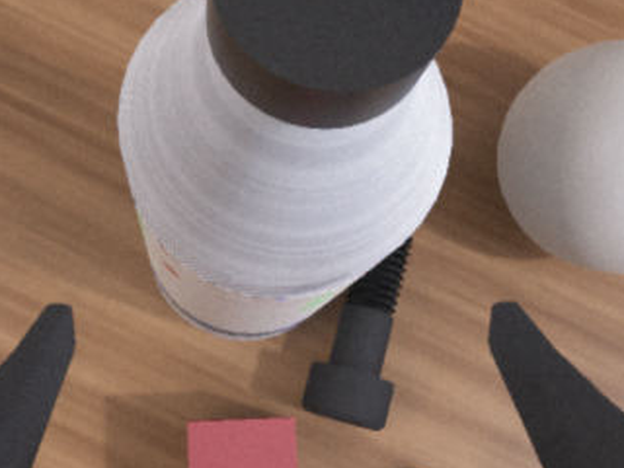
From the camera's viewpoint, is the bottle @ (309, 53) closer in than the bolt @ (359, 350)? (Y/N) Y
Report the depth value at the ball @ (623, 156). ~22 cm
For this image, determine the depth of the spot at pixel (53, 439). ~24 cm
